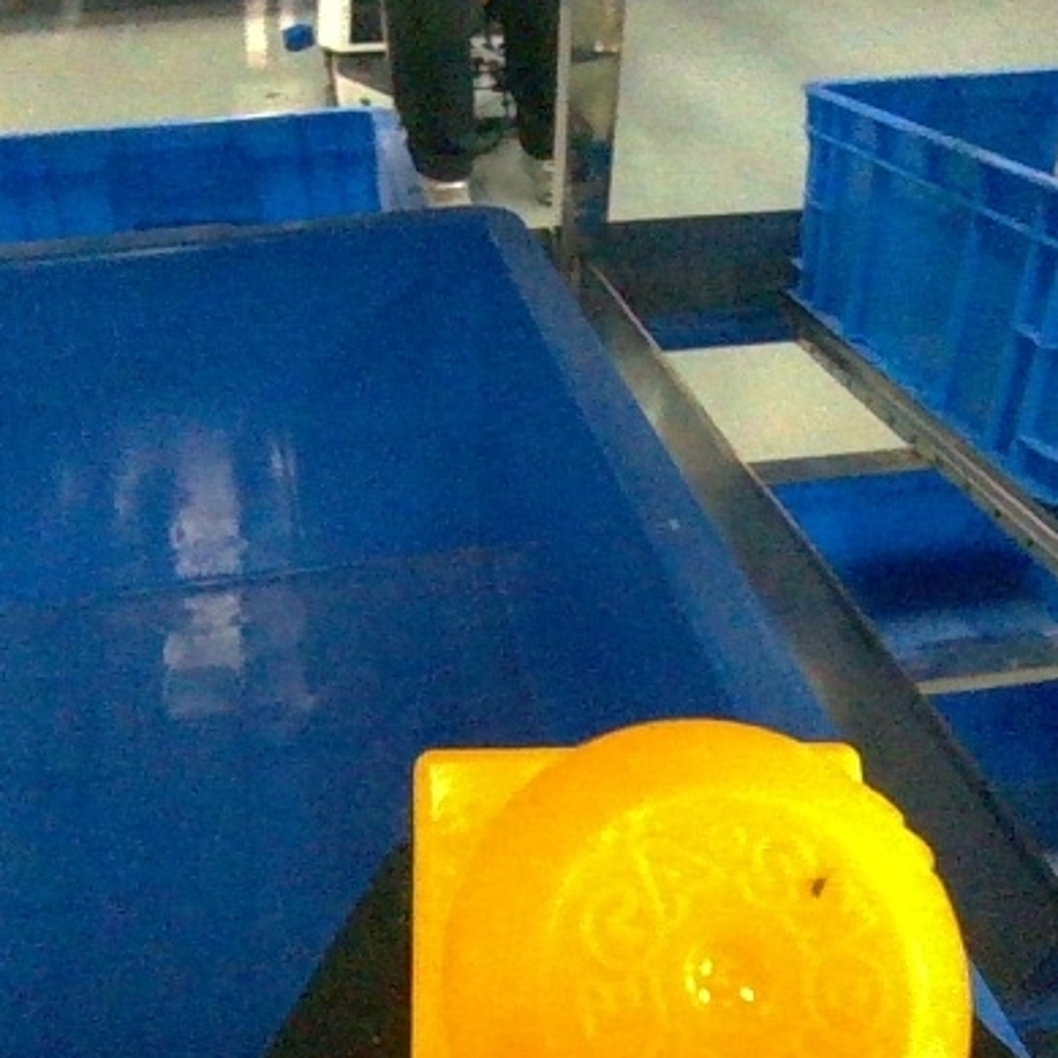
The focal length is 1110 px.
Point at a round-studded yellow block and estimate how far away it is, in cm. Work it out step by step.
Position in the image: (708, 999)
Endpoints: (444, 995), (969, 995)
Size in pixels = 969 − 444 = 525 px
Physical size ≈ 3.0 cm
Depth = focal length × physical size / size in pixels = 1110 × 3.0 / 525 = 6.3 cm
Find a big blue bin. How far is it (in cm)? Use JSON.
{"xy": [55, 591], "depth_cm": 53.2}
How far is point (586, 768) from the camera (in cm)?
7.0
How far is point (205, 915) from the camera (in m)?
0.406
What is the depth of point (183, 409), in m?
0.490
